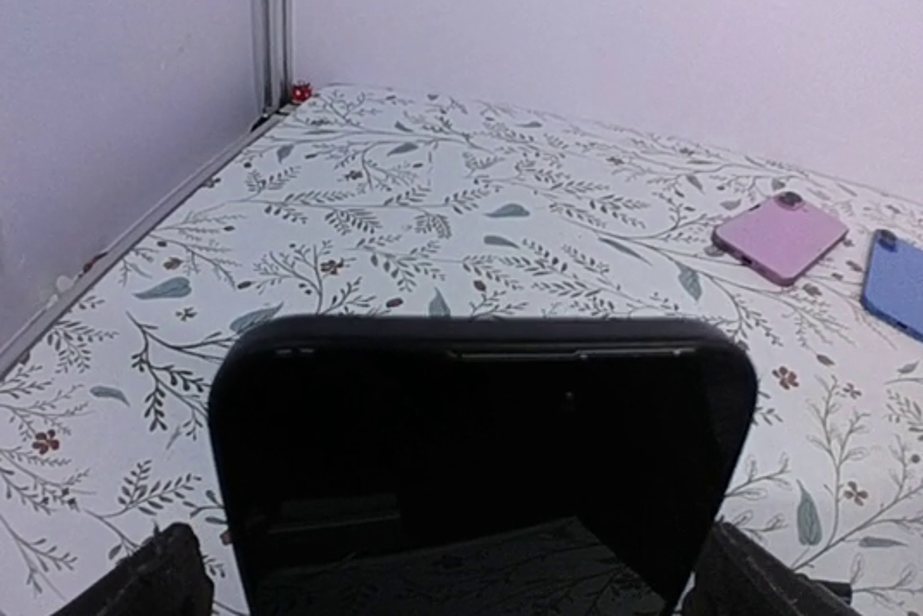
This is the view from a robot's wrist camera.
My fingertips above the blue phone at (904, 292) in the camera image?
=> No.
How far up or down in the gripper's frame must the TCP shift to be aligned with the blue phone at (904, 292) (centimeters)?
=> 8.1 cm down.
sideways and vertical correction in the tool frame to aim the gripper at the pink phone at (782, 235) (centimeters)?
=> 25.0 cm right / 6.2 cm down.
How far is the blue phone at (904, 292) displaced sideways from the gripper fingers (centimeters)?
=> 34.1 cm right.
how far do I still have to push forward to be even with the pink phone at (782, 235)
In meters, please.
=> 0.305 m.
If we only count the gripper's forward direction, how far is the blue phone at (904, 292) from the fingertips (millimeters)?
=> 246 mm.
